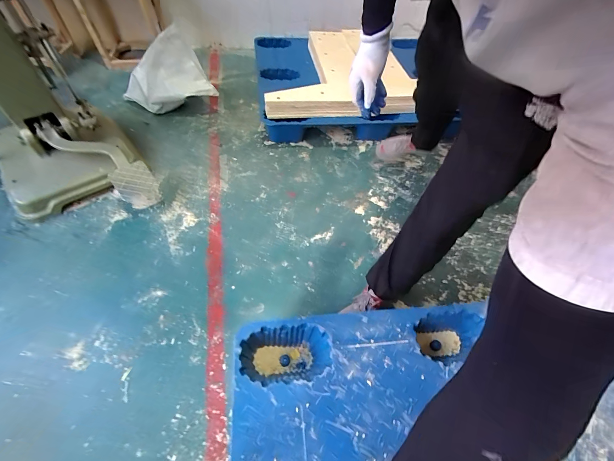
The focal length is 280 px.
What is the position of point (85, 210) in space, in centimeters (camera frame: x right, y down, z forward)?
(-86.1, -7.9, 108.8)

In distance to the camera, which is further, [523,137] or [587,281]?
[523,137]

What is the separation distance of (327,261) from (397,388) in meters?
0.476

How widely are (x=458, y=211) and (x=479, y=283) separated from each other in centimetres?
67.7

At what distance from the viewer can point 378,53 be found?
0.524 meters

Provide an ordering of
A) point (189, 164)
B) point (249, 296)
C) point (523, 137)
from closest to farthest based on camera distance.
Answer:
point (523, 137), point (249, 296), point (189, 164)

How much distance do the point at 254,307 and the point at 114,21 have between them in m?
2.101

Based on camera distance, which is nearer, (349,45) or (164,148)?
(164,148)

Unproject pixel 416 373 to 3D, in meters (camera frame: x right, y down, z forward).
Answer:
(0.276, 0.361, 0.703)

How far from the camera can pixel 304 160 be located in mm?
1359

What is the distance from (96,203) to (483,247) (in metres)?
1.555

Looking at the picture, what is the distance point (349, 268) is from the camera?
1032 millimetres

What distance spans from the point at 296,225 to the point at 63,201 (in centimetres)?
88.7

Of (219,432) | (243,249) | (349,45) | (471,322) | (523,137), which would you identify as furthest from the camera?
(349,45)

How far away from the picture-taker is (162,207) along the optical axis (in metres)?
1.115

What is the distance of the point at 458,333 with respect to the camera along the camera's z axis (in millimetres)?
870

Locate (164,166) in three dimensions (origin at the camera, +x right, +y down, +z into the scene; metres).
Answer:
(-0.631, -0.281, 1.237)

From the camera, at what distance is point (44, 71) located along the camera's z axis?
108.6 cm

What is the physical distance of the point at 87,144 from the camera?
3.661 feet

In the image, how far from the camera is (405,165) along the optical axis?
1389 mm

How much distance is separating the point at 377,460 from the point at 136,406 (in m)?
0.623

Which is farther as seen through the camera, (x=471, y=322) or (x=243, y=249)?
(x=243, y=249)

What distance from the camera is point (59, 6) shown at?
1631 mm
